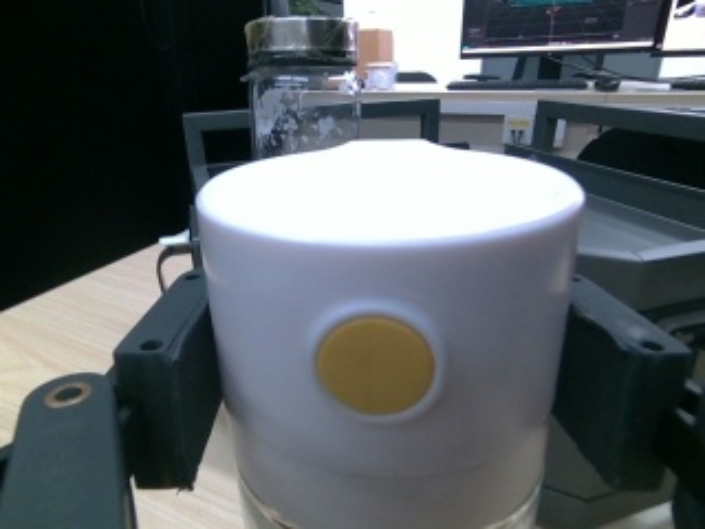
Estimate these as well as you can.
### Can you measure point x=655, y=400 to point x=186, y=439? (Unit: millimetres) No need to be exact.
72 millimetres

### Not the pixel distance, the real one: how far is point x=454, y=311 from point x=265, y=369? (Unit: millimetres) No need to be exact.
28 millimetres

### How far away does point x=454, y=311 sit from the point where this was shot? (Unit: millimetres) No need to be exact.
62 millimetres

### From where this photo was taken, how far away is point x=265, y=369? (Unit: millimetres) No need to be exact.
70 millimetres

### What is the depth value of point x=104, y=42? (Unit: millimetres) No need to be exact.
1423 millimetres

### Of point x=148, y=267 and point x=186, y=439, which has the smaller depth?
Point x=186, y=439

### What distance is point x=655, y=400 from the camera at? (Unit: millimetres) No need to be exact.
73 millimetres

### How far would I have to move to get from point x=104, y=42 to point x=31, y=184 in a straight line? (Unit: millimetres) No need to be exact.
500 millimetres

